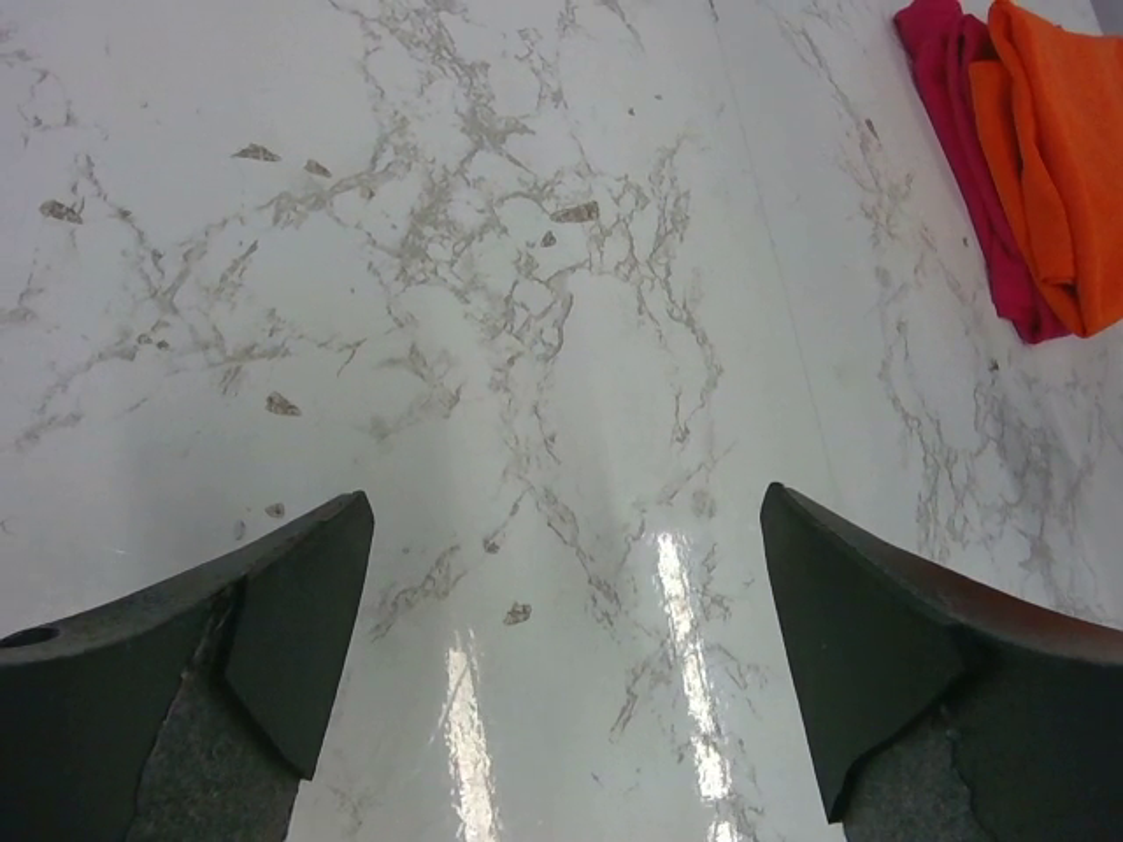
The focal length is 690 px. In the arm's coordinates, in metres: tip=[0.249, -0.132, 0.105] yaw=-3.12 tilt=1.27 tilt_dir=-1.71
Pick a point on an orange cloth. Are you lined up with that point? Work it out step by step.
Orange cloth: at (1050, 95)
Where the gripper would land if lowered straight down: (440, 568)
Gap right in the image ≈ 0.323 m
Gap up in the image ≈ 0.281 m
Image right, in the arm's axes = (cos(yaw), sin(yaw)) = (cos(-3.12), sin(-3.12)) = (-1.000, -0.022)
Image up, in the arm's axes = (-sin(yaw), cos(yaw)) = (0.022, -1.000)
Move = gap right × image right + gap up × image up = 0.323 × (-1.000, -0.022) + 0.281 × (0.022, -1.000) = (-0.317, -0.288) m
Goal = tip + move = (0.249, -0.132) + (-0.317, -0.288) = (-0.068, -0.420) m
Distance to move = √((-0.317)² + (-0.288)²) = 0.428 m
Lined up (within 0.02 m)? 0.428 ≥ 0.02, so no
